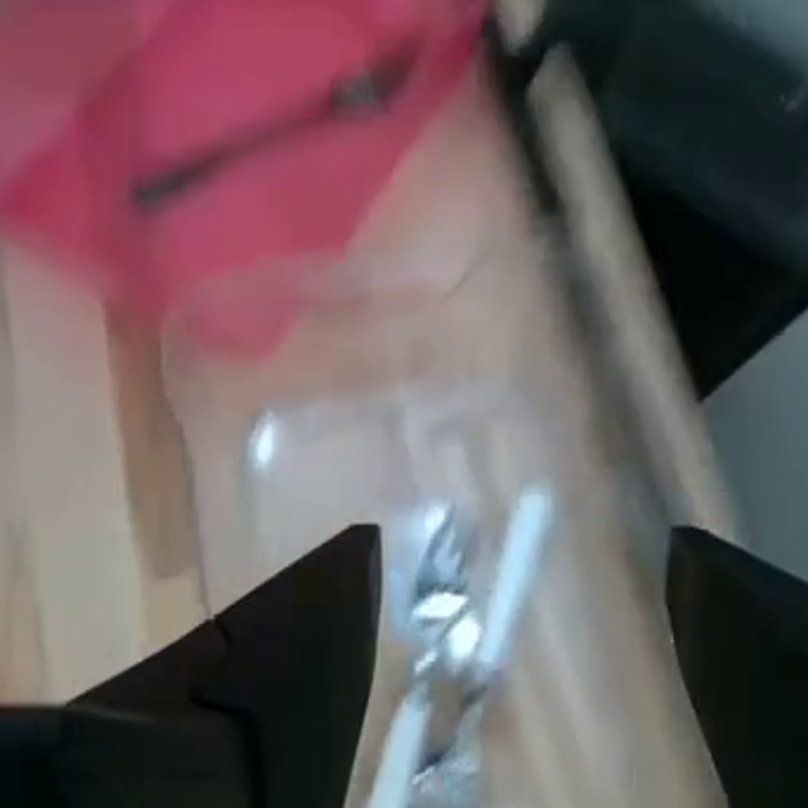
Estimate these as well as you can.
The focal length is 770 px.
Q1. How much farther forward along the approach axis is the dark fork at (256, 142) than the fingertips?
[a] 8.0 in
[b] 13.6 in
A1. b

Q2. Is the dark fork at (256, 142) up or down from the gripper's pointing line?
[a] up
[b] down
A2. a

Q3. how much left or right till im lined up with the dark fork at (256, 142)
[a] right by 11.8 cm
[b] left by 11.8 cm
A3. b

